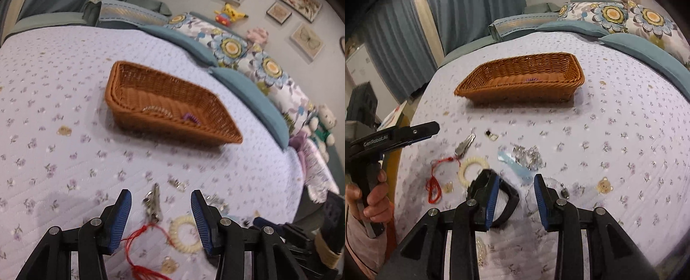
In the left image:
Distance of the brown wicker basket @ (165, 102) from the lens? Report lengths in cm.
34.5 cm
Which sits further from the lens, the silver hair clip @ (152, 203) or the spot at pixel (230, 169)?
The spot at pixel (230, 169)
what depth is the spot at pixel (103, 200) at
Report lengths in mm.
147 mm
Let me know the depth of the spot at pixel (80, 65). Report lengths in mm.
302 mm
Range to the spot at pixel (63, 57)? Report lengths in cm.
29.3 cm
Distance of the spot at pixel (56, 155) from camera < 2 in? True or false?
False
